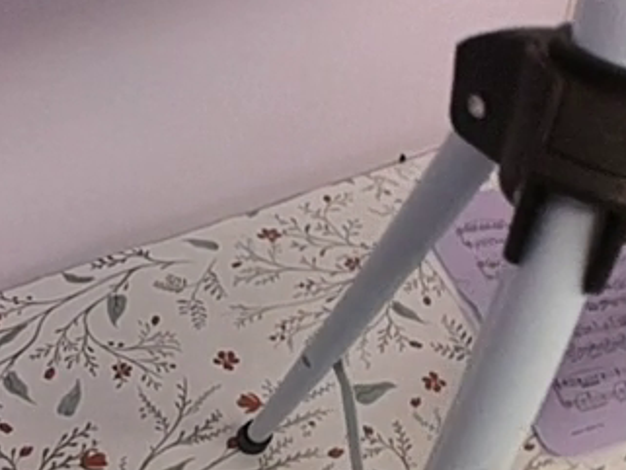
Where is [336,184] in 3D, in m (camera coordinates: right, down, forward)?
(0.022, -0.048, 0.634)

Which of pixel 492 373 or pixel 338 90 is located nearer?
pixel 492 373

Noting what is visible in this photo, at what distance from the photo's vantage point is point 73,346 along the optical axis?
0.435m

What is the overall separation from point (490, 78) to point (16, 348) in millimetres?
400

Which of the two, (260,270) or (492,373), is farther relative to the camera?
(260,270)

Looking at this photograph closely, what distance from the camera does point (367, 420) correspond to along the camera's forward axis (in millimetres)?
415

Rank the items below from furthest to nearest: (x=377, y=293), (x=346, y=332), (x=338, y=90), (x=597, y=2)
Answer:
1. (x=338, y=90)
2. (x=346, y=332)
3. (x=377, y=293)
4. (x=597, y=2)

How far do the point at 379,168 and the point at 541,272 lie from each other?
0.606 metres

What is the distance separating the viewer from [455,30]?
2.165 feet

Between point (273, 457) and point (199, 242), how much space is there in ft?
0.704

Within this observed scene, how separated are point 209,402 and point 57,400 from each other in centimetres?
9.8

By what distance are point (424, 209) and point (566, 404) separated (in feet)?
1.071

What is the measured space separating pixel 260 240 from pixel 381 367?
159 mm

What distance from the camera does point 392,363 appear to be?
458 millimetres

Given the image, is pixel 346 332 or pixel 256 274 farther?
pixel 256 274

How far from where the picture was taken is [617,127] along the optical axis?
9.2 cm

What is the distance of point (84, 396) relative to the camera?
1.317 ft

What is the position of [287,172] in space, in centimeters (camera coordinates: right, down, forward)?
(-2.3, -5.7, 61.0)

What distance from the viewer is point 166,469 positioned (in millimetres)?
370

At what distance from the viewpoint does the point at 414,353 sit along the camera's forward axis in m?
0.466

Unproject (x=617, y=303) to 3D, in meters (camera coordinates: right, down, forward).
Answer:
(0.260, 0.060, 0.529)

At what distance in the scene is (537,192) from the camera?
3.75 inches

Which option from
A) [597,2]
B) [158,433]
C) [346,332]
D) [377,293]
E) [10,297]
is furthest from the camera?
[10,297]
